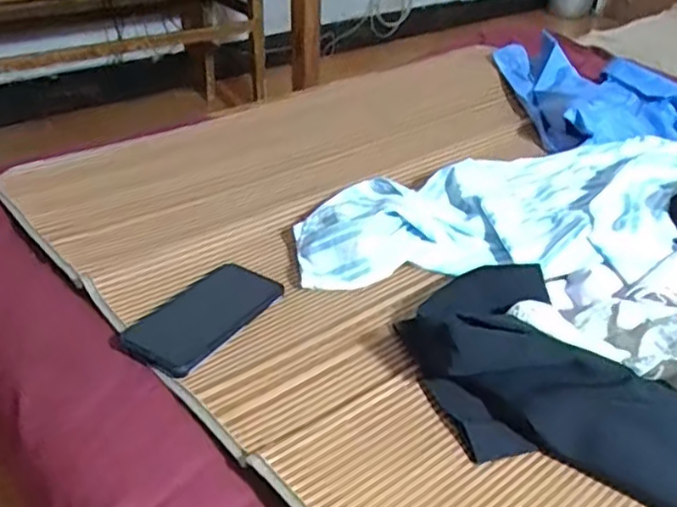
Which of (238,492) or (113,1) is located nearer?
(238,492)

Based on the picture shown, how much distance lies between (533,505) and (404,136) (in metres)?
0.626

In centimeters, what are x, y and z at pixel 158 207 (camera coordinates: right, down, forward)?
(-22.5, -5.8, 84.0)

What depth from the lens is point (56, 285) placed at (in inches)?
27.67

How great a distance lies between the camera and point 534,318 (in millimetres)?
614

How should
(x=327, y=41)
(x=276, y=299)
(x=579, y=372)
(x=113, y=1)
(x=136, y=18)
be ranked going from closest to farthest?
(x=579, y=372) → (x=276, y=299) → (x=113, y=1) → (x=136, y=18) → (x=327, y=41)

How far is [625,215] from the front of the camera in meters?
0.775

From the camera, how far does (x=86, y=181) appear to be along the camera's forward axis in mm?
866

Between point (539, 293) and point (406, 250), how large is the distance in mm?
152

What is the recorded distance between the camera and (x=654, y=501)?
1.649 feet

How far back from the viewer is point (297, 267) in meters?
0.735

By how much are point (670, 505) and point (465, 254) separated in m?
0.343

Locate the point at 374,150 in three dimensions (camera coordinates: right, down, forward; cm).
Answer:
(5.2, -15.0, 97.8)

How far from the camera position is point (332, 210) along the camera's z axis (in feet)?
2.498

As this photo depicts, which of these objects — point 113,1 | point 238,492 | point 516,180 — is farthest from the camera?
point 113,1

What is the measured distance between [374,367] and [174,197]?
39.0cm

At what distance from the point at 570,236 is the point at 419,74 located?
0.614m

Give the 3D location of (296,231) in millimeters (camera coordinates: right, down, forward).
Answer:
(-49, -26, 779)

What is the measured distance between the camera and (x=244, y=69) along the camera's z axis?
2493 mm

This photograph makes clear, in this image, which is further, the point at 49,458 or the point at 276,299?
the point at 276,299

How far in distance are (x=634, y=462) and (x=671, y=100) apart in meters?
0.818

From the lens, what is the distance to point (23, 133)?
2.409 metres

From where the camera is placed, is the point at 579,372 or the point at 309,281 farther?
the point at 309,281
